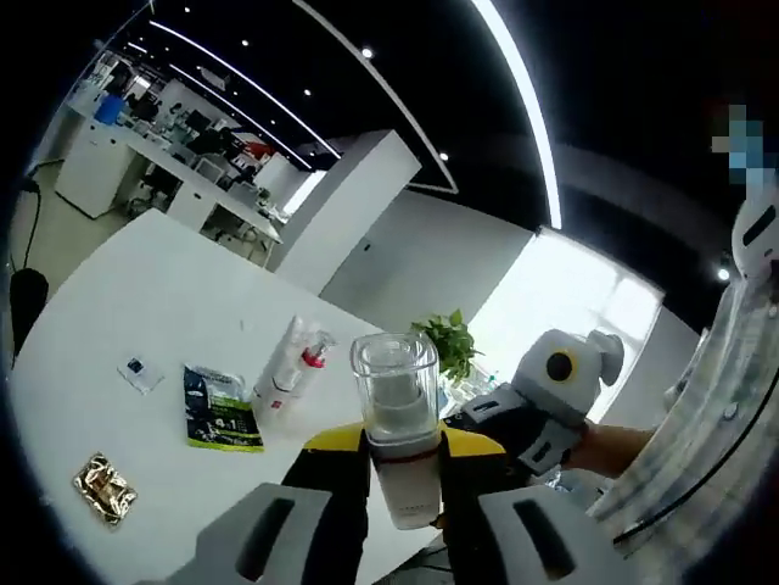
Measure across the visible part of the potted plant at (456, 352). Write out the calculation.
Physical size ~ 35.7 cm
Opposite edges: (432, 315), (470, 372)
Apparent size = sqrt((470 - 432)**2 + (372 - 315)**2) = 69 px
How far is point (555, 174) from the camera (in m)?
1.641
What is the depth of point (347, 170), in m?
2.580
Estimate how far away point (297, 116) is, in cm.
346.1
